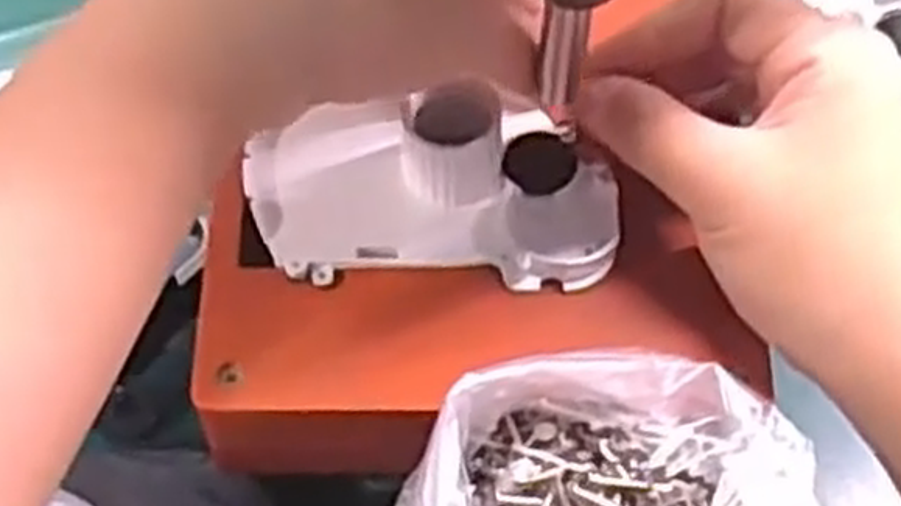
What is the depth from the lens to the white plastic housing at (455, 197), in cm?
33.4
